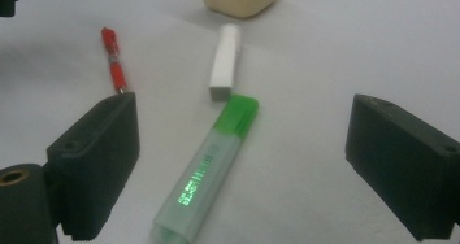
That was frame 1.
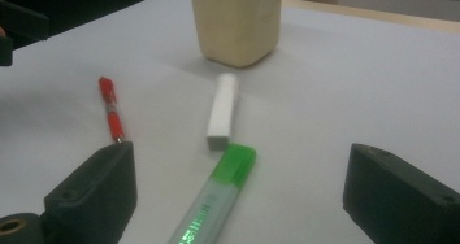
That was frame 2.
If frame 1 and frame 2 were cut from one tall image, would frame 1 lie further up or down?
down
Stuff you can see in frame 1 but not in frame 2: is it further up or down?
down
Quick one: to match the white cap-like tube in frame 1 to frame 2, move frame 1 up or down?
down
